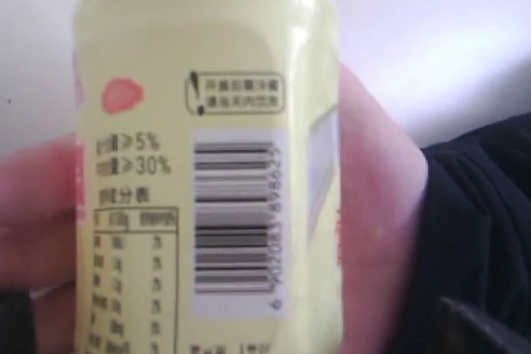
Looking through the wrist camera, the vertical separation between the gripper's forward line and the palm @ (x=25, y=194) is 3.0 cm up.
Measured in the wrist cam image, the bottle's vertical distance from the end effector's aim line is 1.9 cm up.
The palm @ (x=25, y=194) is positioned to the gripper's left.
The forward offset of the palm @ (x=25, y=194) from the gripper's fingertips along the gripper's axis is 1.0 cm.
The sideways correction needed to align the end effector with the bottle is 0.6 cm left.
